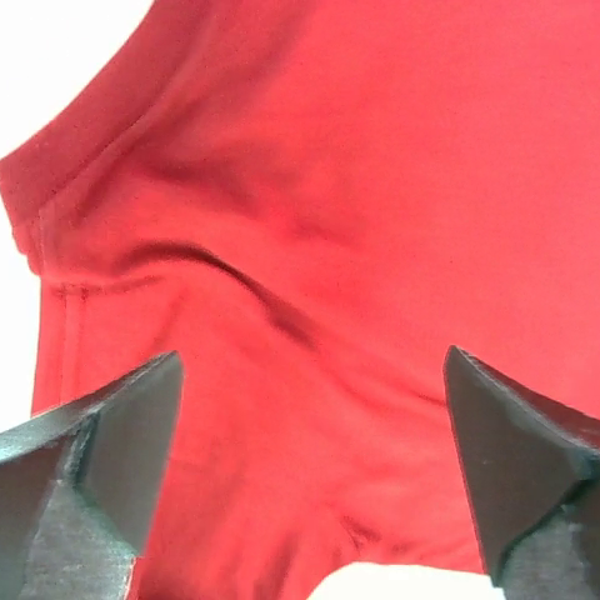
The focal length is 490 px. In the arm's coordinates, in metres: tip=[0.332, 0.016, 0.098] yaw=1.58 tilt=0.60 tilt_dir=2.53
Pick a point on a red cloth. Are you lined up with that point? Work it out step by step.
Red cloth: pixel (299, 194)
Spot straight below the gripper: (236, 268)
Gap right in the image ≈ 0.031 m
Gap up in the image ≈ 0.033 m
Image right, in the arm's axes = (cos(yaw), sin(yaw)) = (cos(1.58), sin(1.58)) = (-0.009, 1.000)
Image up, in the arm's axes = (-sin(yaw), cos(yaw)) = (-1.000, -0.009)
Move = gap right × image right + gap up × image up = 0.031 × (-0.009, 1.000) + 0.033 × (-1.000, -0.009) = (-0.033, 0.031) m
Goal = tip + move = (0.332, 0.016) + (-0.033, 0.031) = (0.299, 0.047) m
Length of the move = √((-0.033)² + 0.031²) = 0.045 m
Lined up (within 0.02 m)? 0.045 ≥ 0.02, so no
